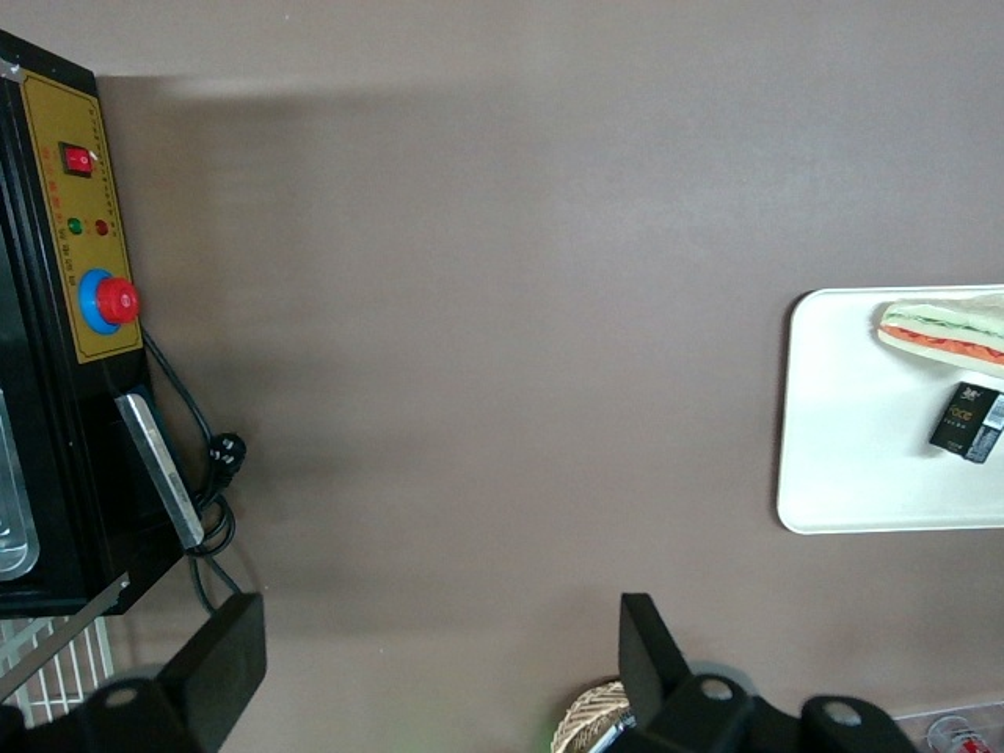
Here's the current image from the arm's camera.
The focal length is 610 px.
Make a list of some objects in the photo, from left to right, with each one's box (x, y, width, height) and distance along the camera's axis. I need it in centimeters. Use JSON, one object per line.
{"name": "white wire rack", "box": [0, 574, 129, 152], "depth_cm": 64.4}
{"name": "wicker basket", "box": [551, 681, 83, 72], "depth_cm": 64.8}
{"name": "white tray", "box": [778, 286, 226, 247], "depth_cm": 61.9}
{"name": "sandwich", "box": [877, 293, 127, 85], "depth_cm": 52.5}
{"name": "small black box", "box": [930, 383, 74, 80], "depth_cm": 57.4}

